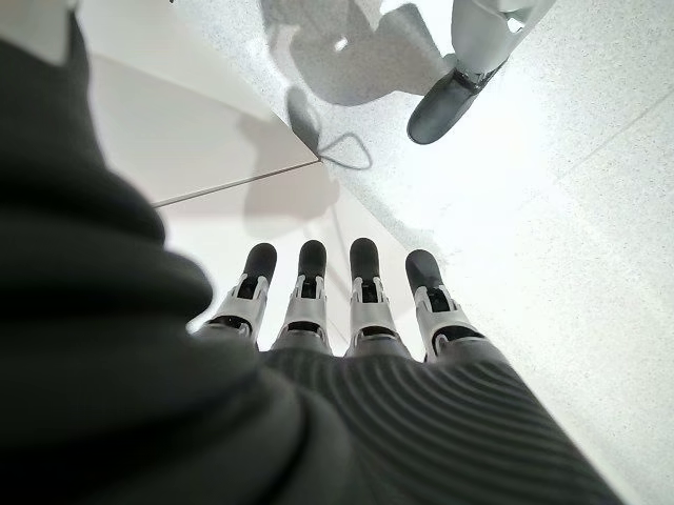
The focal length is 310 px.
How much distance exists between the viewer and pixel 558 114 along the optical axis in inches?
18.98

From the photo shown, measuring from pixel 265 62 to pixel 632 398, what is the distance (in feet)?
3.043

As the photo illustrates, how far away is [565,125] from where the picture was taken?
48.5cm

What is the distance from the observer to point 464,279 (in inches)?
23.73

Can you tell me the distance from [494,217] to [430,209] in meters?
0.109

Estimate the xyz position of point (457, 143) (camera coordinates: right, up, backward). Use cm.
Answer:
(25.0, 18.8, -52.8)

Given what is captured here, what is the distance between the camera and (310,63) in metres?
0.537

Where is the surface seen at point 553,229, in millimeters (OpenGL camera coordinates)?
(422, 43, -540)

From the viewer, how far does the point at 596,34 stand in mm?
439

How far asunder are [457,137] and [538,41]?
0.167 m

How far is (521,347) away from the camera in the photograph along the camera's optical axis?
617 millimetres

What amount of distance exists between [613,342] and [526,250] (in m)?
0.241

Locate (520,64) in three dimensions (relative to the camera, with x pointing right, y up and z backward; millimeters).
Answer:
(323, 291, -475)

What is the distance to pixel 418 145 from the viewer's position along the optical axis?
54.3 centimetres

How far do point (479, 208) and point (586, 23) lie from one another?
297 mm

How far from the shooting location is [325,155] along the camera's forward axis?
1.914 ft

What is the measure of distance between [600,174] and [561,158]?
0.215 feet

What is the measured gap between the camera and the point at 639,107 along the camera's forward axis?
451 millimetres
